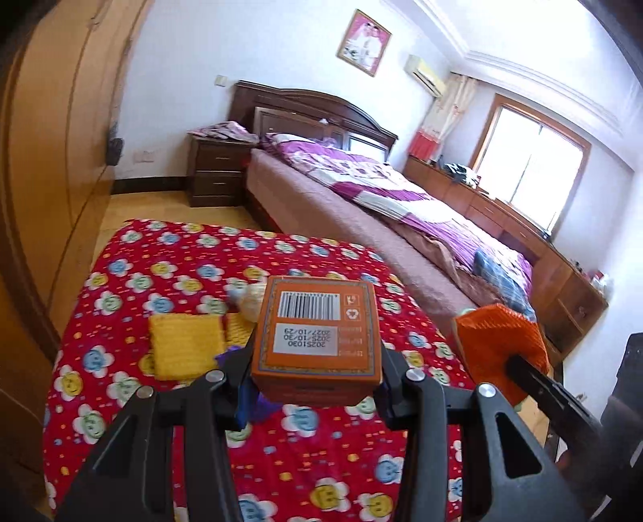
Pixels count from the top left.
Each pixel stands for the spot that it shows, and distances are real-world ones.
Prompt: Now find how far point x=260, y=127 is from point x=425, y=184. Roughly is fine.
Response: 2.4 m.

Prompt: Point x=388, y=92 and point x=291, y=112: which of them is farther from the lens?
Response: Point x=388, y=92.

Prompt: Compared with point x=124, y=137, is point x=425, y=184 farther from the camera? Reply YES or NO.
Response: YES.

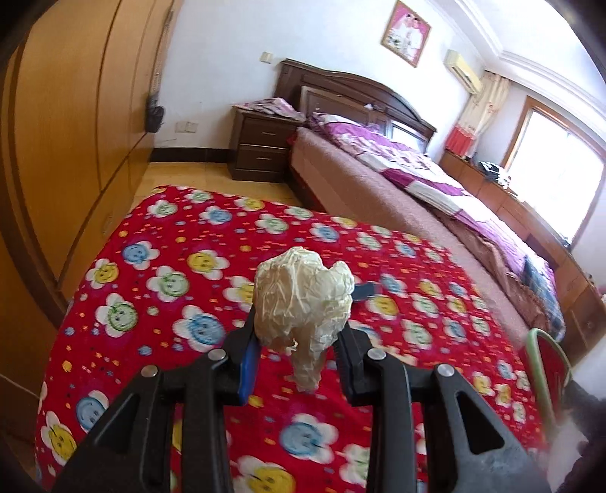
Prompt: Now find how far point x=359, y=108 is from point x=466, y=248. Roughly is fine.
Response: 1.7 m.

Prompt: Point x=429, y=233 and point x=359, y=108: which of them is farther from the lens?
Response: Point x=359, y=108.

Prompt: Compared with point x=192, y=164, is point x=466, y=248 farther from the camera? Reply YES or NO.
Response: NO.

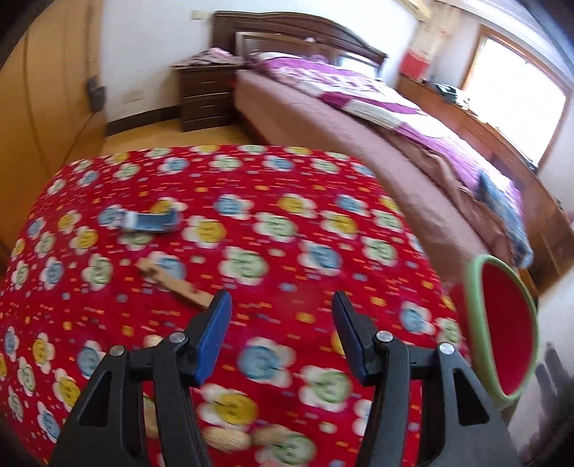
Prompt: Now find how far point x=271, y=329 is from point x=396, y=347. Roughly is fine.
Response: 0.1 m.

Prompt: Point x=148, y=189 and point x=406, y=315: which of them is farther from the lens?
Response: Point x=148, y=189.

Prompt: Compared with point x=193, y=282, is point x=319, y=274 farther from the camera? Reply YES or NO.
Response: YES.

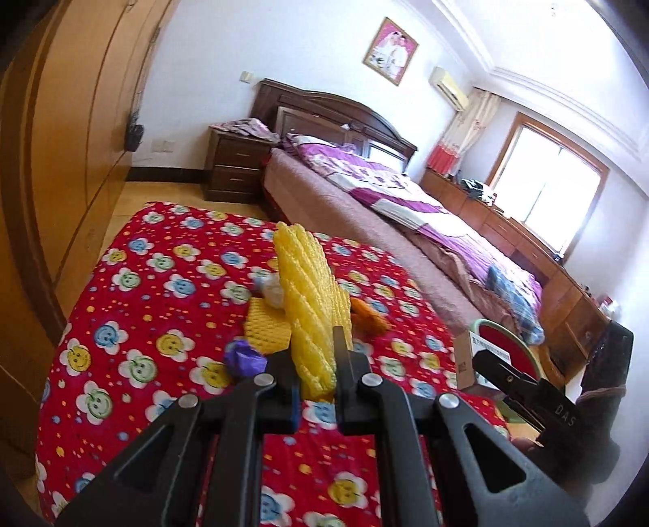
Prompt: Now find how far point x=415, y=381 is from point x=463, y=110. Roughly is fine.
Response: 3.8 m.

Prompt: Point x=492, y=414 and point x=139, y=380: which of them is farther from the lens?
Response: Point x=492, y=414.

Prompt: Compared with point x=279, y=441, is point x=179, y=199 farther from the camera? Reply YES or NO.
Response: YES.

